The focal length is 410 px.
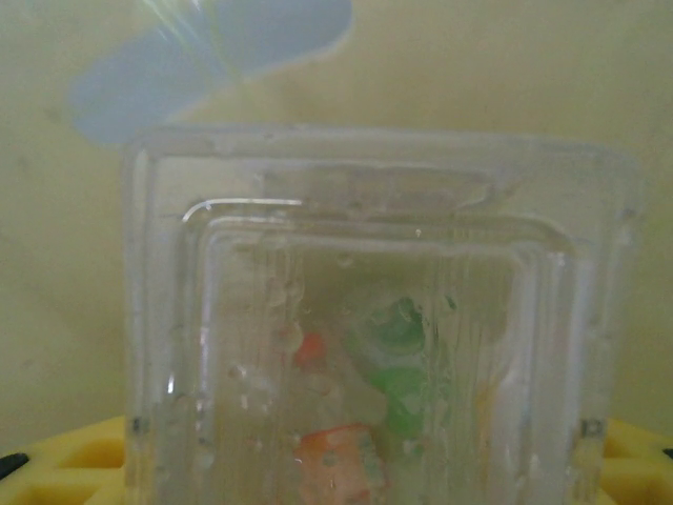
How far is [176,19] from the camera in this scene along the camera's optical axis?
0.102 meters

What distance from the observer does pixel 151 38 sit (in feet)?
0.339

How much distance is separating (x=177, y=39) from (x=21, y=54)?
0.035 meters

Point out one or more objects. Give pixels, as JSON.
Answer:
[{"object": "clear square-based plastic bottle", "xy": [379, 347]}]

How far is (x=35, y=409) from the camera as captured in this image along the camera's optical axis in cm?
12.7

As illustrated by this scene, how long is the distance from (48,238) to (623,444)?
0.145 meters

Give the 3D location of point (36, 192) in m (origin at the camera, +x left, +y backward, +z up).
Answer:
(0.083, -0.112, 0.017)

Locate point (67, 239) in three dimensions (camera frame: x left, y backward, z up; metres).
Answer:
(0.081, -0.122, 0.004)

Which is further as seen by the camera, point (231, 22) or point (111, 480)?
point (231, 22)

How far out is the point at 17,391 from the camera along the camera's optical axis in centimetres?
12.4

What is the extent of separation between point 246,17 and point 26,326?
0.110 metres

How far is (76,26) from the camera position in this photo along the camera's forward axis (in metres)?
0.095

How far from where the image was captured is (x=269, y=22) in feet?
0.364

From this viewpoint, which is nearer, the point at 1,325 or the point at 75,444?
the point at 75,444

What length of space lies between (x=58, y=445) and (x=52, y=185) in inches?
3.04

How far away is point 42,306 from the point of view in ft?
0.402

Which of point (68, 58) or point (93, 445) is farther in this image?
point (68, 58)

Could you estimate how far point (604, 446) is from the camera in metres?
0.067
